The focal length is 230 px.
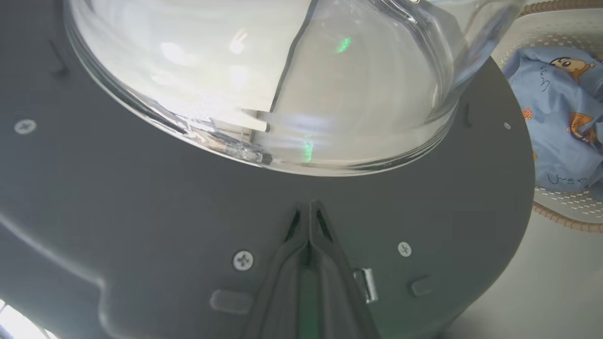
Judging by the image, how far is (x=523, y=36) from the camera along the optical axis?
0.340 m

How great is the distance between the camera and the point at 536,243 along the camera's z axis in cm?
40.3

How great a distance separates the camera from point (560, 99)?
31.0cm

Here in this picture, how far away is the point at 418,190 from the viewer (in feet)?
0.398

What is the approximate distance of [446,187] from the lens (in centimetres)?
12.7

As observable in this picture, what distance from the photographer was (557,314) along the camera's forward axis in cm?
36.3

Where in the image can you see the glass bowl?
(282, 70)
